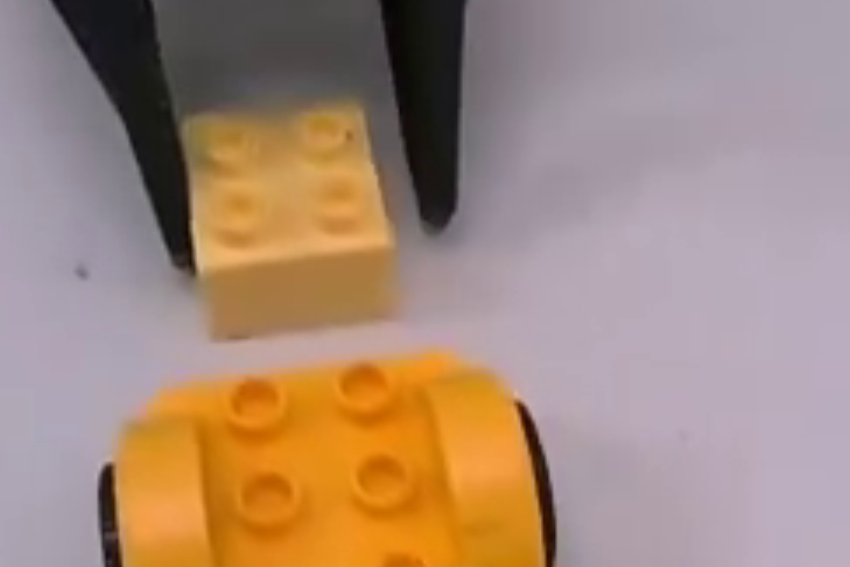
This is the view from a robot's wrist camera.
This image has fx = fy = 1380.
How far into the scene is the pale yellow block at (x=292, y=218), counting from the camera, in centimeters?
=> About 22.6 cm from the camera.
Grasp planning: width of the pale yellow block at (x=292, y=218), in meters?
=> About 0.031 m across.
